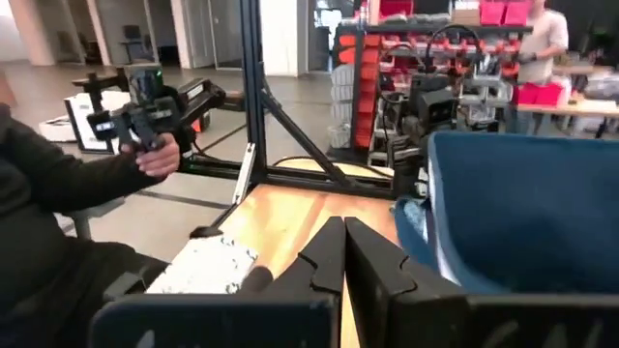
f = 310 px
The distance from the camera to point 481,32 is 1837 millimeters.
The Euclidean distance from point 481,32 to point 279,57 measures 3963 millimeters.
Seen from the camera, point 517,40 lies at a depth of 1814 millimeters.
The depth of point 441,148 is 358 millimeters.
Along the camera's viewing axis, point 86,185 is 687 millimeters out.
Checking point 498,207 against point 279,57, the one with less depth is point 498,207.
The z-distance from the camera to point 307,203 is 717 millimeters.
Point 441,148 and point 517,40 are 1958 millimeters apart.
